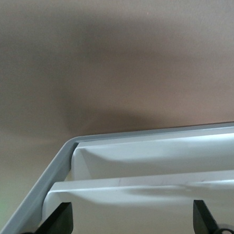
In order to align with the white tray seen at (187, 152), should the arm translate left or right?

right

Along the direction of approach, how far does the white tray seen at (187, 152) lie ahead of the tips, in cm? A rough figure will do. Don't use digits.

seven centimetres

Teleop check: in the wrist view, should I jog up or down to line up with the white tray seen at (187, 152), and how far, in cm? A rough figure will do. Don't use digits.

up three centimetres

